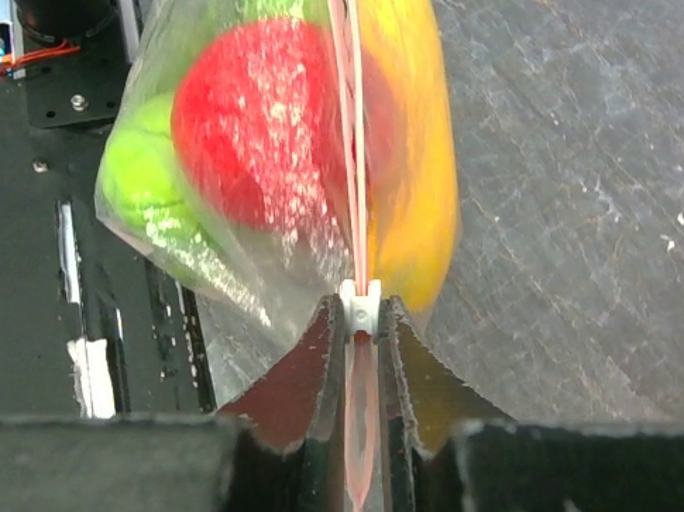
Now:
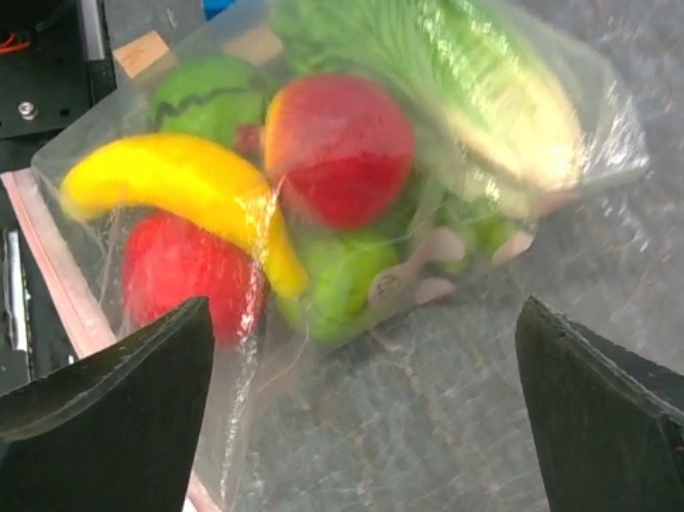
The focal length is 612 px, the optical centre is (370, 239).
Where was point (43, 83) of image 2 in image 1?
[91, 80]
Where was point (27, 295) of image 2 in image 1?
[78, 257]
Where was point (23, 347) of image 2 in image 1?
[76, 300]
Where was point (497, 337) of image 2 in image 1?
[492, 293]
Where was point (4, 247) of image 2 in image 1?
[59, 216]
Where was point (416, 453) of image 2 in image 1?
hidden
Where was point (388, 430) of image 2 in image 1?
hidden
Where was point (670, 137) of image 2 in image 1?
[635, 129]
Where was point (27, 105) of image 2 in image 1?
[78, 97]
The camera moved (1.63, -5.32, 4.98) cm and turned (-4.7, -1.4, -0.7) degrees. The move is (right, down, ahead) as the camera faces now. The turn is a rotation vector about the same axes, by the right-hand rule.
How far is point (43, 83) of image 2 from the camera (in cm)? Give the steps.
Match in image 1: (91, 80)
Lens distortion: small
Corrected for the turn = (91, 80) rotated by (4.7, 1.4, 0.7) degrees = (104, 24)
Shift in x = 104 - 43 = 61 px
Pixels from centre = 104 - 370 = -266 px
Depth = (focal length · move right - pixels from centre · move ahead) / shift = (612 · 1.63 - (-266) · 4.98) / 61 = (997.56 - (-1324.68)) / 61 = 2322.24 / 61 = 38.1 cm
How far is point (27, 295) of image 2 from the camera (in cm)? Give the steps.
Match in image 1: (78, 257)
Lens distortion: small
Corrected for the turn = (78, 257) rotated by (4.7, 1.4, 0.7) degrees = (96, 203)
Shift in y = 203 - 295 = -92 px
Pixels from centre = 203 - 239 = -36 px
Depth = (focal length · move down - pixels from centre · move ahead) / shift = (612 · (-5.32) - (-36) · 4.98) / (-92) = (-3255.84 - (-179.28)) / (-92) = -3076.56 / (-92) = 33.4 cm
